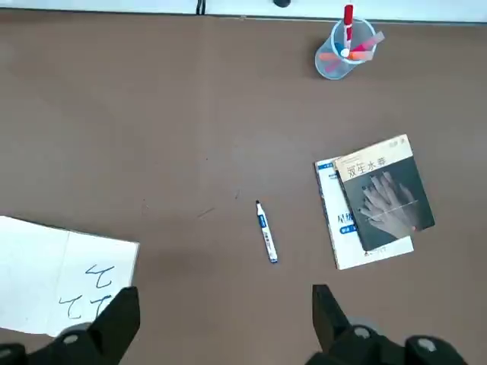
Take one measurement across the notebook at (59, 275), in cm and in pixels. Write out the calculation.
Physical size ≈ 20.9 cm
Opposite edges: (48, 334), (69, 231)
Size in the image = sqrt((69 - 48)^2 + (334 - 231)^2) = 105 px
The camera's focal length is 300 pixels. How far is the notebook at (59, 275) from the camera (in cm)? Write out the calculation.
Depth = focal length * physical size / size in the image = 300 * 20.9 / 105 = 59.7 cm
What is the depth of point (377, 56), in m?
0.650
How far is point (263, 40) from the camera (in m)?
0.632
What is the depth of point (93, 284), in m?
0.598
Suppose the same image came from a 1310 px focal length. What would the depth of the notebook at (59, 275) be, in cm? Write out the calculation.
Depth = focal length * physical size / size in the image = 1310 * 20.9 / 105 = 260.8 cm
